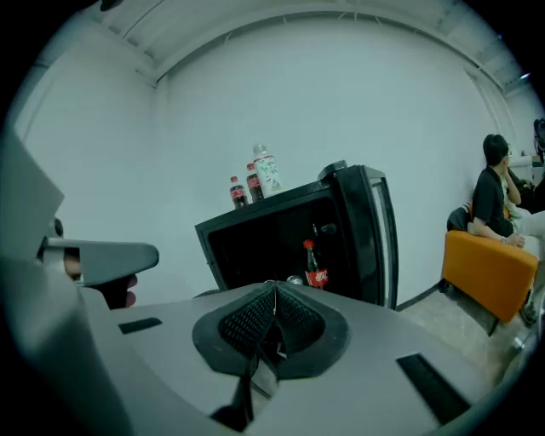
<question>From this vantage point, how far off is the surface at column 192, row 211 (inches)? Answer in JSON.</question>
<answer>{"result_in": 30.3}</answer>
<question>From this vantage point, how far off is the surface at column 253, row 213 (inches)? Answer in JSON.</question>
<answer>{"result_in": 10.7}</answer>
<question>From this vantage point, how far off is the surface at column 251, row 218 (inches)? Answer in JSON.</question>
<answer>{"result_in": 10.8}</answer>
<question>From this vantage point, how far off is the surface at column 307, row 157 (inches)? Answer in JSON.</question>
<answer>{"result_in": 24.3}</answer>
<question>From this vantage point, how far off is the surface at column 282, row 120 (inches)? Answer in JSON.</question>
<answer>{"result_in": 24.2}</answer>
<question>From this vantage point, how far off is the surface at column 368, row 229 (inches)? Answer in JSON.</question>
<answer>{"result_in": 6.8}</answer>
